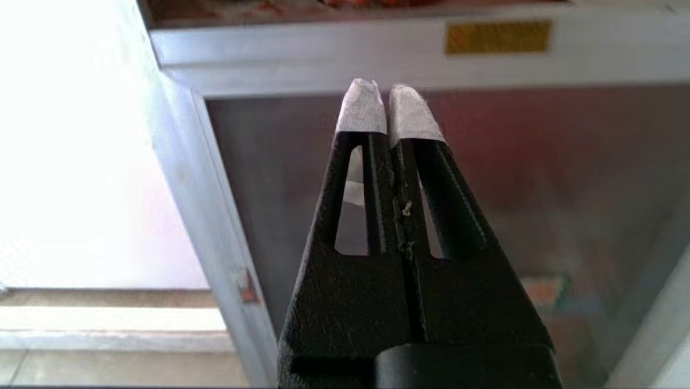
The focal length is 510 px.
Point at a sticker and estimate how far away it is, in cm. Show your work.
Location: (500, 37)
Endpoints: (446, 38), (550, 36)
Size in pixels = √((550 - 446)² + (38 - 36)²) = 104 px
True size ≈ 8.9 cm
Depth = focal length × true size / size in pixels = 510 × 8.9 / 104 = 43.6 cm
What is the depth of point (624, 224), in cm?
58.4
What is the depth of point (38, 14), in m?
0.70
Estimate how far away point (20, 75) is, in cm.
76.3
